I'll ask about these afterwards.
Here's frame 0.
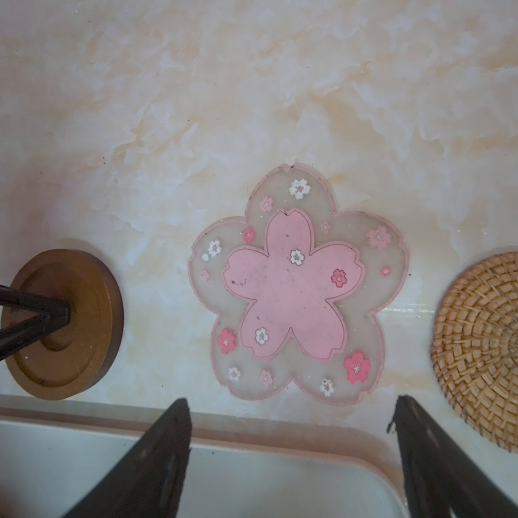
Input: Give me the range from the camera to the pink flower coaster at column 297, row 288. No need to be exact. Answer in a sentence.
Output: It's about 201 mm away.
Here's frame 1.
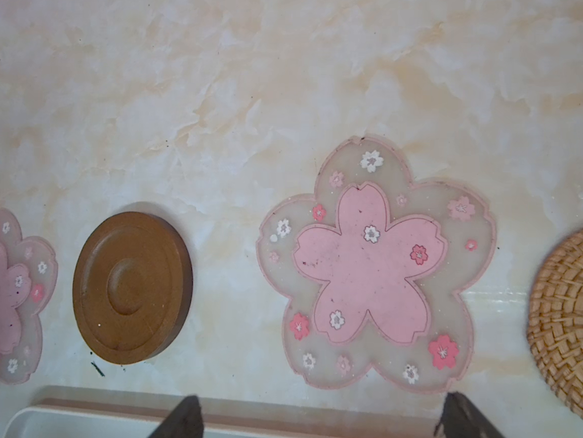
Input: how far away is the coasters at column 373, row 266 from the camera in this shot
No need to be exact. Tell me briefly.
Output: About 219 mm.
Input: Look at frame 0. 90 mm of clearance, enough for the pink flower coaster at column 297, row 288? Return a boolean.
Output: False
